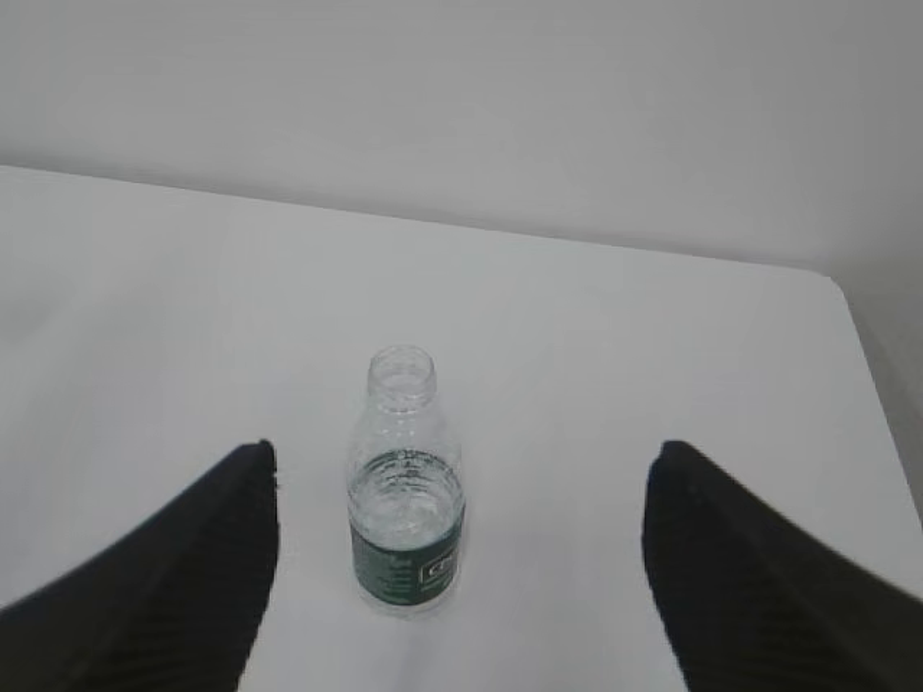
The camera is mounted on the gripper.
Is the bottle too wide to fit in the gripper, which opens to 10 cm? Format: JSON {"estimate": false}
Please state how far the bottle seen at (405, 493) has to travel left/right, up/down and forward/back, in directions relative to the camera, to get to the green label seen at (401, 577). [centimetres] Count right and down and forward as positive. Format: JSON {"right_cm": -0.4, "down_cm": 4.7, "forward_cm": 2.3}
